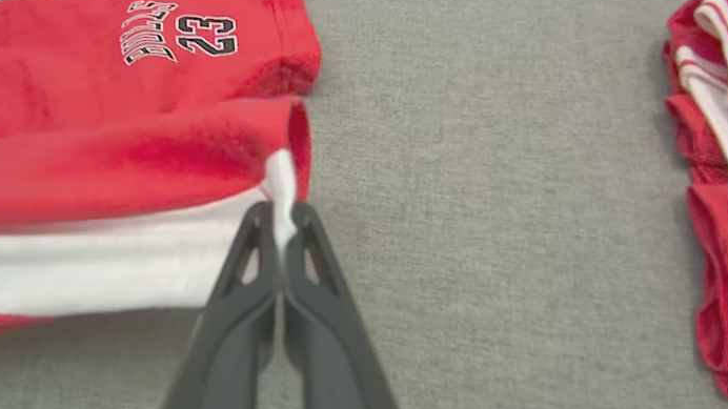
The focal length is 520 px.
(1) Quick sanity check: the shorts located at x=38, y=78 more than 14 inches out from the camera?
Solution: Nope.
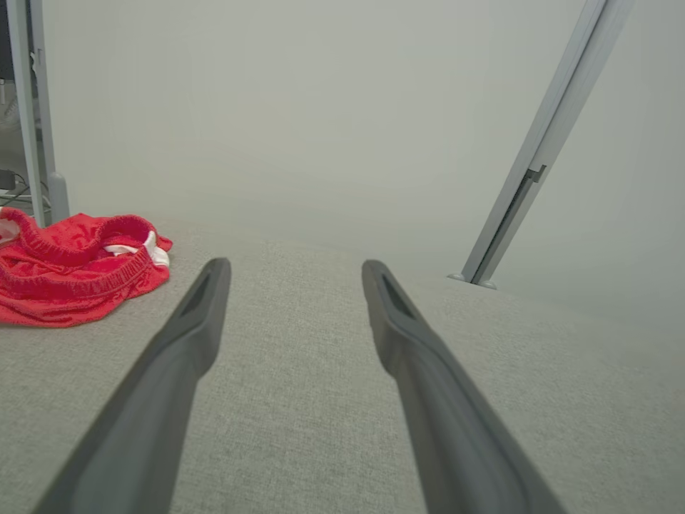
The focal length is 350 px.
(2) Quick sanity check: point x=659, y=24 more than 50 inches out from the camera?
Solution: Nope.
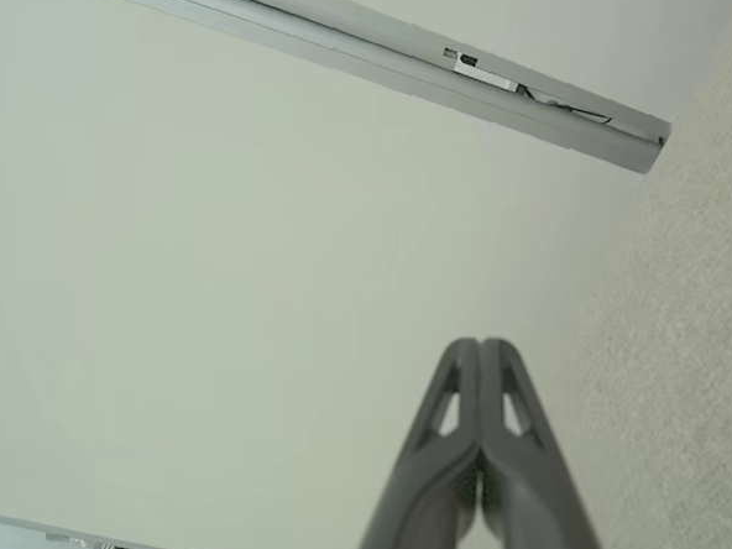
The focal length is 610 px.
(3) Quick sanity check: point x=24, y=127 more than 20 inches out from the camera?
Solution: Yep.
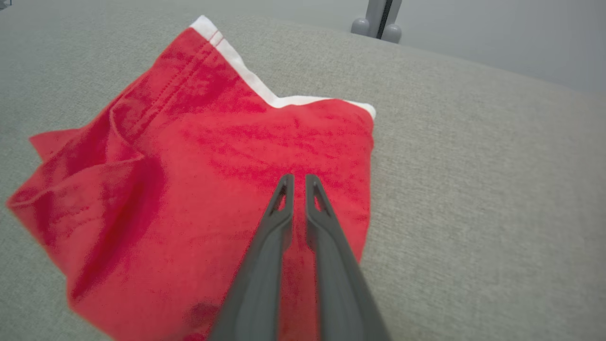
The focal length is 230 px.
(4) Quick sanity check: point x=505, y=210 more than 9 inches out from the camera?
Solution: Nope.
